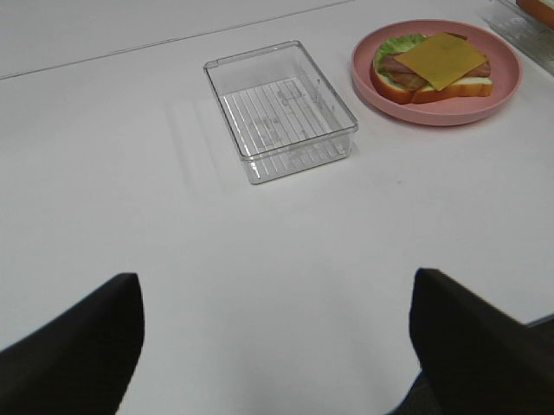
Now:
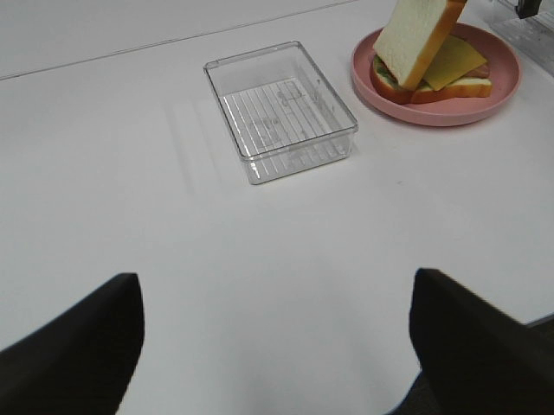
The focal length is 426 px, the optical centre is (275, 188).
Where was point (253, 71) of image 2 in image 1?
[252, 70]
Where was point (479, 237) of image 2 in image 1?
[479, 237]
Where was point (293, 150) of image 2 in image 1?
[293, 150]
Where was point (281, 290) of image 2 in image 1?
[281, 290]
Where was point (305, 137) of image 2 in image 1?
[306, 136]
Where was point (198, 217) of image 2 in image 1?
[198, 217]
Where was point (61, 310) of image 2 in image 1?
[61, 311]
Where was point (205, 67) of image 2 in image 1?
[205, 67]
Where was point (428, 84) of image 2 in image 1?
[429, 83]
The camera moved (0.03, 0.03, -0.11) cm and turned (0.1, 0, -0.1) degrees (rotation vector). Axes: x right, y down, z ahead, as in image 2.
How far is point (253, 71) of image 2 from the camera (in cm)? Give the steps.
In image 1: (252, 70)
Lens distortion: small
Corrected for the turn = (252, 70) rotated by (-0.1, 0, 0.1) degrees = (252, 71)
Shift in x = 252 - 253 = -1 px, too small to triangulate
Estimated depth ≈ 57.7 cm
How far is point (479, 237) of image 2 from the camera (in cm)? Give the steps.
In image 1: (479, 237)
Lens distortion: small
Corrected for the turn = (479, 237) rotated by (-0.1, 0, 0.1) degrees = (479, 238)
Shift in y = 238 - 237 = 1 px, too small to triangulate
Estimated depth ≈ 41.4 cm
